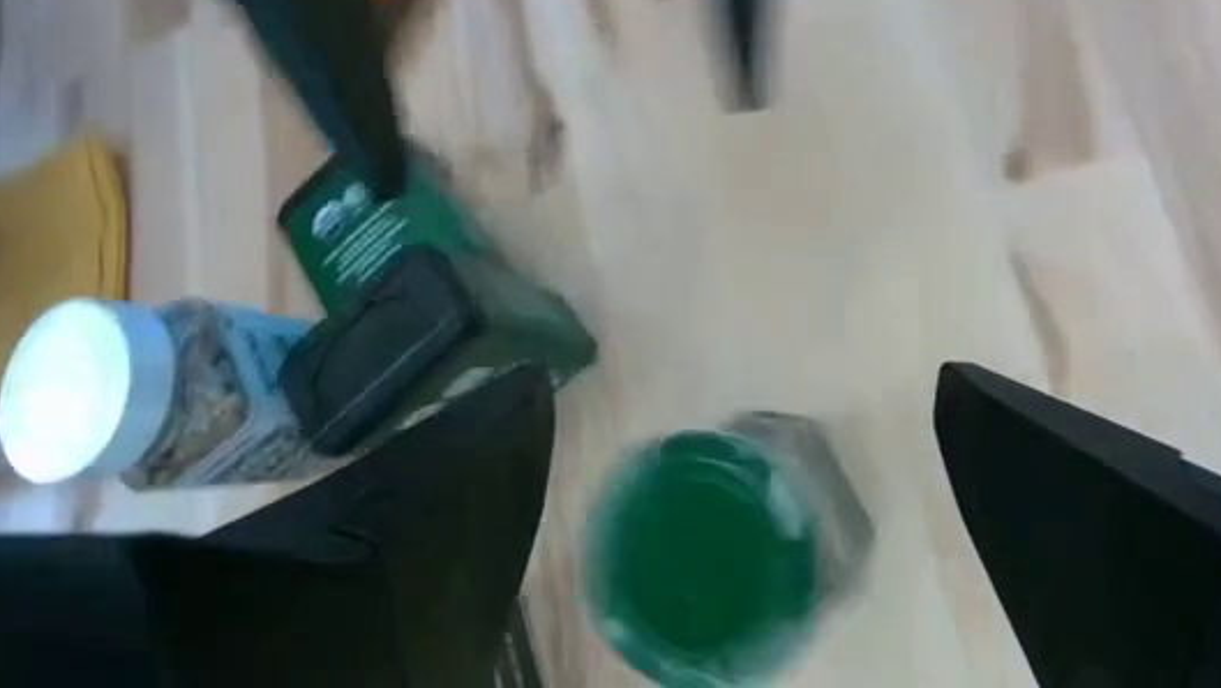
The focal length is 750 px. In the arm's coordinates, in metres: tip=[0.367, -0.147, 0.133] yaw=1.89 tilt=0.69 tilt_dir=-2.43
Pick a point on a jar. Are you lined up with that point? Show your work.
Jar: at (139, 391)
Spot straight below the gripper: (832, 455)
Error right in the image ≈ -0.154 m
Error up in the image ≈ 0.012 m
Image right, in the arm's axes = (cos(yaw), sin(yaw)) = (cos(1.89), sin(1.89)) = (-0.314, 0.949)
Image up, in the arm's axes = (-sin(yaw), cos(yaw)) = (-0.949, -0.314)
Move = error right * image right + error up * image up = -0.154 * (-0.314, 0.949) + 0.012 * (-0.949, -0.314) = (0.037, -0.150) m
Target = tip + move = (0.367, -0.147) + (0.037, -0.150) = (0.404, -0.297) m
Distance to move = sqrt(0.037^2 + (-0.150)^2) = 0.154 m
Lined up (within 0.02 m)? 0.154 >= 0.02, so no
